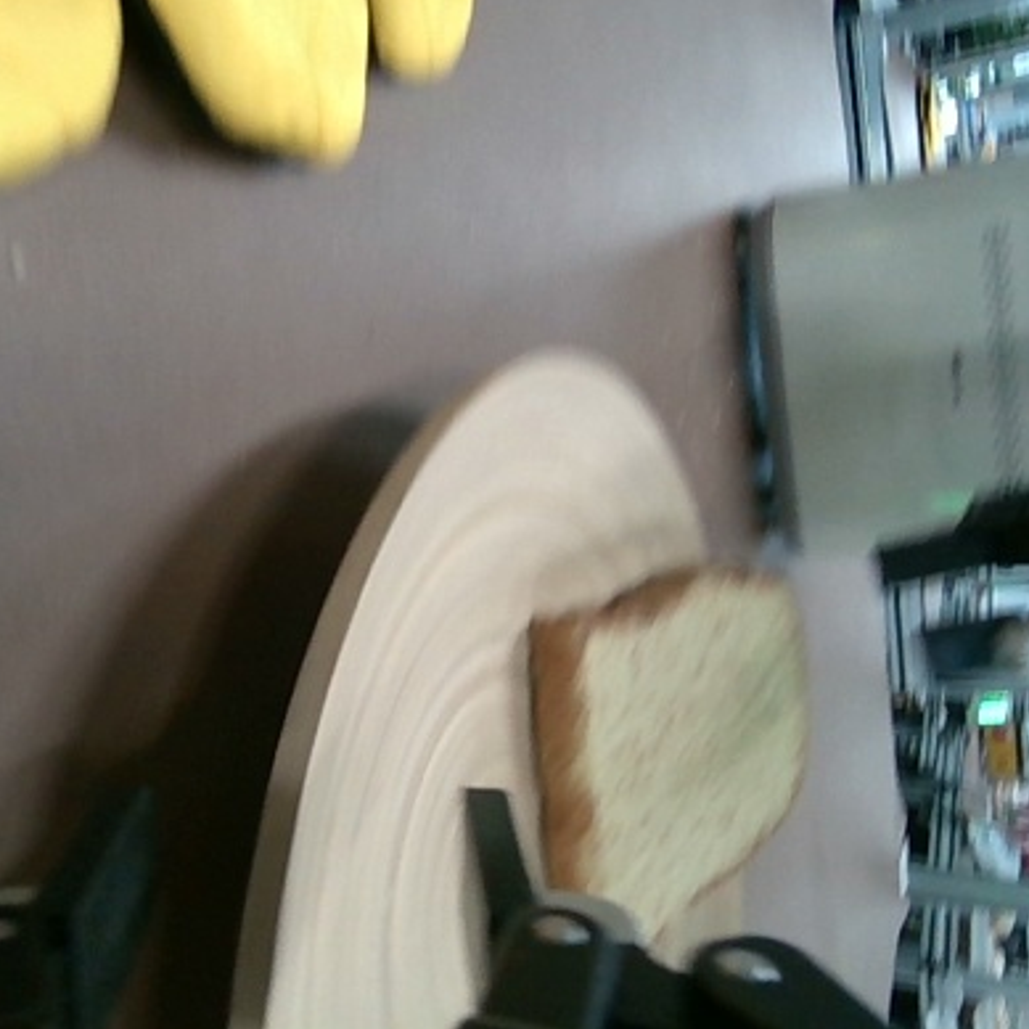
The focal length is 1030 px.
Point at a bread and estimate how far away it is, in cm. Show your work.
Location: (667, 691)
Edge pixels: (659, 575), (687, 907)
Size in pixels = √((687 - 659)² + (907 - 575)²) = 333 px
True size ≈ 10.9 cm
Distance from the camera = focal length × true size / size in pixels = 1030 × 10.9 / 333 = 33.7 cm
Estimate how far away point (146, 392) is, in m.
0.201
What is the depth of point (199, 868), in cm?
20.7
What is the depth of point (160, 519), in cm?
20.2
